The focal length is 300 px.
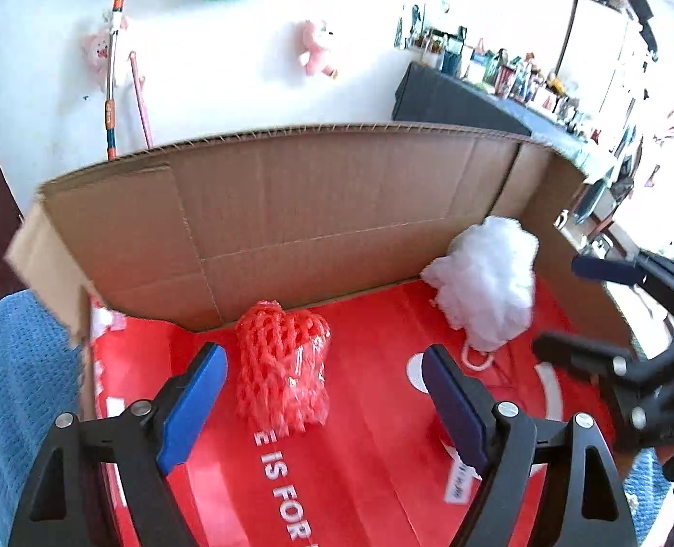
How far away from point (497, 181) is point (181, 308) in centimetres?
23.5

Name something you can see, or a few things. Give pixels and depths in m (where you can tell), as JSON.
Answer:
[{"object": "cardboard box", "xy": [278, 211], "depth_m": 0.141}, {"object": "red printed sheet", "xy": [374, 466], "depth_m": 0.148}, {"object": "red foam net", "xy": [283, 365]}]

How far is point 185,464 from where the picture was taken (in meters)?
0.12

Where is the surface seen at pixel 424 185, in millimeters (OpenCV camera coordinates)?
(53, -52, 166)

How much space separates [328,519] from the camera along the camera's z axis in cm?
12.4

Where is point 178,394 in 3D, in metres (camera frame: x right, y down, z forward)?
(-0.047, 0.037, 0.075)

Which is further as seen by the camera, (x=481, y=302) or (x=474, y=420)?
(x=481, y=302)

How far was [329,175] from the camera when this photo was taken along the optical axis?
136mm

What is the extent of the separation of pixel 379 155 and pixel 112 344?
0.17 metres

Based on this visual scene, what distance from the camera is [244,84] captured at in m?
0.87

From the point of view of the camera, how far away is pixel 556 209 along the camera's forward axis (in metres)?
0.21

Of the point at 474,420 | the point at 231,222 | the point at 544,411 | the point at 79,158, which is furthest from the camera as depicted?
the point at 79,158

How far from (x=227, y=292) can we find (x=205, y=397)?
92 mm

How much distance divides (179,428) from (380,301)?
0.18m

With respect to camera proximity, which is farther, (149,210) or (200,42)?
(200,42)

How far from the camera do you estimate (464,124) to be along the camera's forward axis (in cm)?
88.3

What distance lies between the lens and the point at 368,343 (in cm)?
20.1

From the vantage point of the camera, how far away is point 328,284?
0.673 ft
